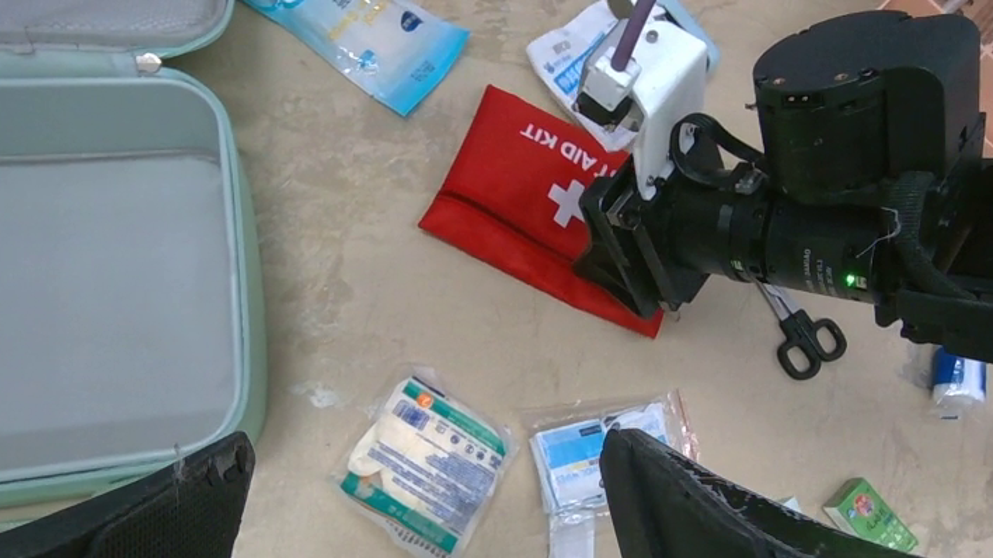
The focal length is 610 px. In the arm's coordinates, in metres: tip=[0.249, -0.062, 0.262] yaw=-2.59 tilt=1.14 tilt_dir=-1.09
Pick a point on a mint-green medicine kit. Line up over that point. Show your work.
Mint-green medicine kit: pixel (66, 349)
Going straight down, the gripper lands at: (390, 497)
Offset right in the image ≈ -0.200 m
Offset up in the image ≈ 0.083 m
Image right, in the arm's axes = (cos(yaw), sin(yaw)) = (cos(-2.59), sin(-2.59)) = (-0.852, -0.524)
Image up, in the arm's axes = (-sin(yaw), cos(yaw)) = (0.524, -0.852)
Move = offset right × image right + offset up × image up = -0.200 × (-0.852, -0.524) + 0.083 × (0.524, -0.852) = (0.214, 0.034) m
Target = tip + move = (0.249, -0.062) + (0.214, 0.034) = (0.463, -0.028) m
Length of the move = √(0.214² + 0.034²) = 0.217 m
Lined up before moving (within 0.02 m)? 0.217 ≥ 0.02, so no
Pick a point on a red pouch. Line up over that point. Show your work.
Red pouch: pixel (504, 213)
Going straight down, the gripper lands at: (390, 497)
Offset right in the image ≈ 0.069 m
Offset up in the image ≈ 0.190 m
Image right, in the arm's axes = (cos(yaw), sin(yaw)) = (cos(-2.59), sin(-2.59)) = (-0.852, -0.524)
Image up, in the arm's axes = (-sin(yaw), cos(yaw)) = (0.524, -0.852)
Move = offset right × image right + offset up × image up = 0.069 × (-0.852, -0.524) + 0.190 × (0.524, -0.852) = (0.041, -0.198) m
Target = tip + move = (0.249, -0.062) + (0.041, -0.198) = (0.290, -0.260) m
Length of the move = √(0.041² + (-0.198)²) = 0.202 m
Lined up before moving (within 0.02 m)? 0.202 ≥ 0.02, so no
